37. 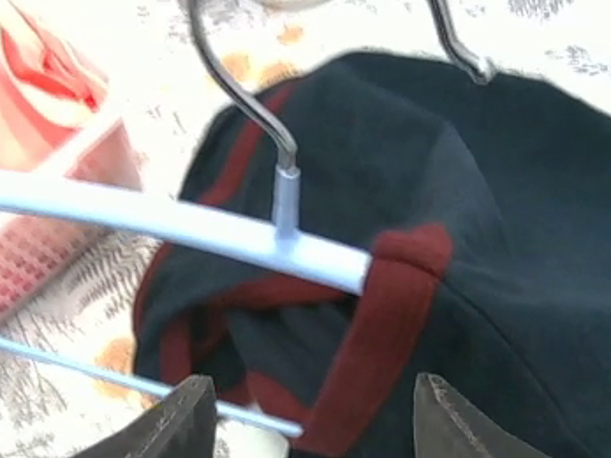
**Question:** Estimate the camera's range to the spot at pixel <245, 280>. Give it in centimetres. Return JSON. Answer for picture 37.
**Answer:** {"answer_cm": 36.1}

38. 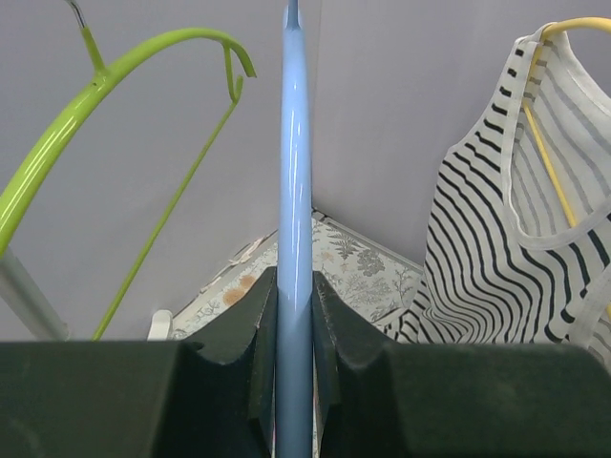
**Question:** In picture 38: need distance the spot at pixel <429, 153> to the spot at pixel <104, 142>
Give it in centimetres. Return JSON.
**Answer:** {"answer_cm": 47.7}

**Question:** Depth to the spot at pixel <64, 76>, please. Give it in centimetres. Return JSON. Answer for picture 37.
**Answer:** {"answer_cm": 45.9}

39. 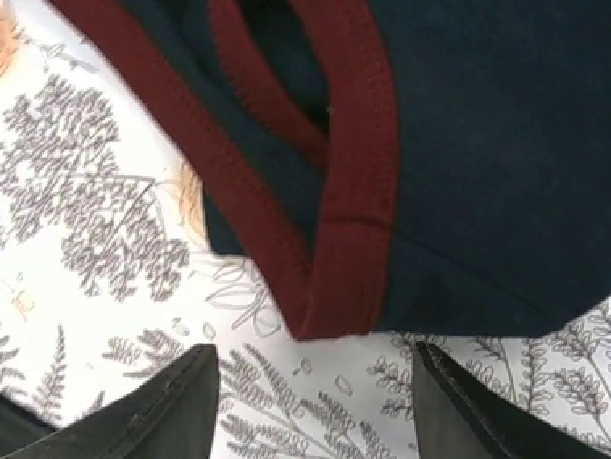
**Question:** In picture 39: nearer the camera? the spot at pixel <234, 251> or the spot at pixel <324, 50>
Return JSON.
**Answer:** {"answer": "spot at pixel <324, 50>"}

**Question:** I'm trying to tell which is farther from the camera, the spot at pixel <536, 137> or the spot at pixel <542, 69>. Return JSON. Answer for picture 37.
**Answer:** {"answer": "spot at pixel <542, 69>"}

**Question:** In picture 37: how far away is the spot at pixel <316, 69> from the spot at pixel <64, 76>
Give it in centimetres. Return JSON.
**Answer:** {"answer_cm": 17.2}

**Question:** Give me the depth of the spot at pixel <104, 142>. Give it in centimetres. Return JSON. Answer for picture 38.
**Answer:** {"answer_cm": 42.0}

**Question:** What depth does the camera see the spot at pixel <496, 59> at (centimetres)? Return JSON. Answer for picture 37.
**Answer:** {"answer_cm": 48.1}

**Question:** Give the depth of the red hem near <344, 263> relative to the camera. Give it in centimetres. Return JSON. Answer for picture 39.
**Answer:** {"answer_cm": 14.8}

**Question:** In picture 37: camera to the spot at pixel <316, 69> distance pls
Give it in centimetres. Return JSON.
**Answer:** {"answer_cm": 39.9}

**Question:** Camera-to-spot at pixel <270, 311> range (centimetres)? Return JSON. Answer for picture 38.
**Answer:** {"answer_cm": 10.4}

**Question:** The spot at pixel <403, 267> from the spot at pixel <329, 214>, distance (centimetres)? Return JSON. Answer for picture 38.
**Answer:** {"answer_cm": 22.1}

